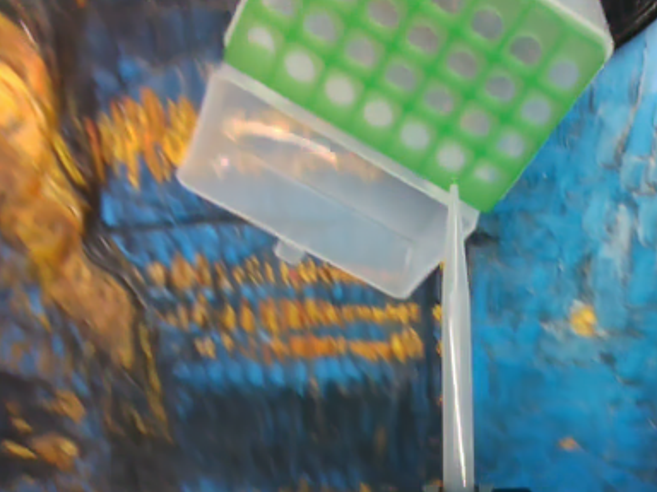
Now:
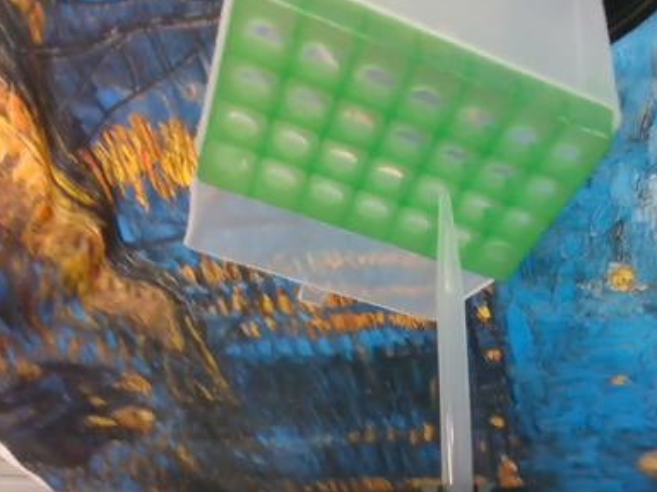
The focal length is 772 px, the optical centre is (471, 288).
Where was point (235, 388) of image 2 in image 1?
[172, 421]
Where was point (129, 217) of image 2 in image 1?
[116, 198]
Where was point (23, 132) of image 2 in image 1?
[35, 97]
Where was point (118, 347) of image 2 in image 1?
[63, 357]
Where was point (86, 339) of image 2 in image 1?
[32, 343]
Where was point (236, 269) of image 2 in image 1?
[208, 272]
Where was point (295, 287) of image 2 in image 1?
[263, 300]
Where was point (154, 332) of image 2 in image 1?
[105, 341]
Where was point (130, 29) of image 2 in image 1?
[167, 3]
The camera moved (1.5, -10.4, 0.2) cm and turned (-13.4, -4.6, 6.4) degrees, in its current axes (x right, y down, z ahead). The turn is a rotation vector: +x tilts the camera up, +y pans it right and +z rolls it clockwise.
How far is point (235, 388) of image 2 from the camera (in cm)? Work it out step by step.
Match in image 1: (172, 421)
Lens distortion: small
With the camera's turn undone = (172, 421) rotated by (13.4, 4.6, -6.4) degrees = (252, 266)
Disparity in y = 266 - 388 = -122 px
Pixels from centre = 266 - 288 = -22 px
Depth = (focal length * move down - pixels from centre * move ahead) / disparity = (772 * (-10.4) - (-22) * 0.2) / (-122) = (-8028.8 - (-4.4)) / (-122) = -8024.4 / (-122) = 65.8 cm
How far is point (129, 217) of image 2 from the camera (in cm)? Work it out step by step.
Match in image 1: (116, 198)
Lens distortion: small
With the camera's turn undone = (116, 198) rotated by (13.4, 4.6, -6.4) degrees = (155, 52)
Disparity in y = 52 - 217 = -165 px
Pixels from centre = 52 - 288 = -236 px
Depth = (focal length * move down - pixels from centre * move ahead) / disparity = (772 * (-10.4) - (-236) * 0.2) / (-165) = (-8028.8 - (-47.2)) / (-165) = -7981.6 / (-165) = 48.4 cm
